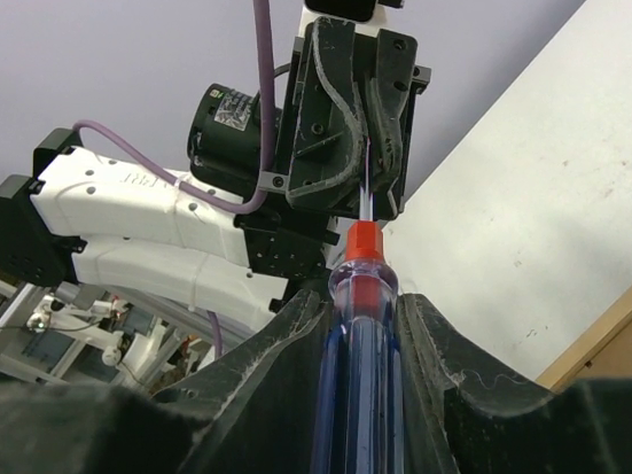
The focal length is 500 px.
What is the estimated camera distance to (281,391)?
78 millimetres

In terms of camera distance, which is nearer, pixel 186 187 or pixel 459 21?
pixel 186 187

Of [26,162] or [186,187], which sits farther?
[26,162]

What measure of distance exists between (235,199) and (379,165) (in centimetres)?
21.8

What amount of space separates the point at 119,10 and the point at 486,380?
0.70 metres

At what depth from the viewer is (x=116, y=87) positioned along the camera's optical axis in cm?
69.2

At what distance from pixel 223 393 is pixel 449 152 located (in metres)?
0.73

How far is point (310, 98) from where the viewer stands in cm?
26.2

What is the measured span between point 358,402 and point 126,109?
2.253 feet

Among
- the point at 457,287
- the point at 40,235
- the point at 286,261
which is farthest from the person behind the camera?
the point at 457,287

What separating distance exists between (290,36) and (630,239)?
1.611 ft

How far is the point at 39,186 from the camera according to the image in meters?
0.44

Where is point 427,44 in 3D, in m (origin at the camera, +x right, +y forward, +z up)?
(0.156, 0.683, 0.269)

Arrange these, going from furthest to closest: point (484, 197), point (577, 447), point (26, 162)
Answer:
point (26, 162) → point (484, 197) → point (577, 447)

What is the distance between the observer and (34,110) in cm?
70.1

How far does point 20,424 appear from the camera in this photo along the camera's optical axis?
1.32 inches

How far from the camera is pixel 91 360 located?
3.01m

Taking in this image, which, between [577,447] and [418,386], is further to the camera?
[418,386]

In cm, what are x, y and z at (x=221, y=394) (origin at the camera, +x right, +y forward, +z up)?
(-1.4, 7.5, -2.3)

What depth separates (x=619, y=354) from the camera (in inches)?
12.67

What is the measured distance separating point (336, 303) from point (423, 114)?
2.104 feet

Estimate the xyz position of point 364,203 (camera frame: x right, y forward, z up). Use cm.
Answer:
(1.8, 18.5, 1.2)

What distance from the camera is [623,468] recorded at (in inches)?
1.10
